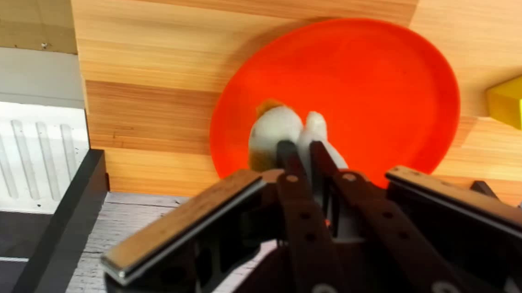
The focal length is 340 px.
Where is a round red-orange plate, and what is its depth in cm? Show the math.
Location: (381, 94)
Edges: (220, 94), (459, 108)
Size in the image = √((459 - 220)² + (108 - 94)²) = 239 px
Real size ≈ 18.0 cm
Depth = focal length · real size / size in the image = 340 · 18.0 / 239 = 25.6 cm
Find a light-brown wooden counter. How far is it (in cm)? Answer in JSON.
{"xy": [155, 45], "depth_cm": 23.7}
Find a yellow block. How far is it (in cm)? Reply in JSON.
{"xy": [515, 100], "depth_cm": 24.3}
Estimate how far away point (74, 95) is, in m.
0.289
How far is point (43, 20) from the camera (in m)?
0.322
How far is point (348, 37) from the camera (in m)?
0.232
